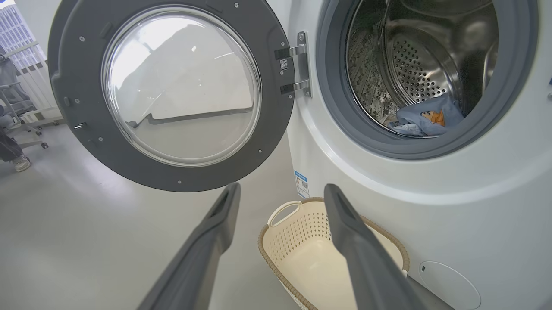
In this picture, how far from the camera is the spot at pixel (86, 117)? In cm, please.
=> 35.9
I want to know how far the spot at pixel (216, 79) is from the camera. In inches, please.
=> 15.3
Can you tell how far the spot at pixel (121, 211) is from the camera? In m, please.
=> 0.851
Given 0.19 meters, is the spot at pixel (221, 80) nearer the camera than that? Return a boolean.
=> false
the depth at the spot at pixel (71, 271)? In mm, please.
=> 612
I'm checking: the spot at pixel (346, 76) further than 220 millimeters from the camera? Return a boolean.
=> true
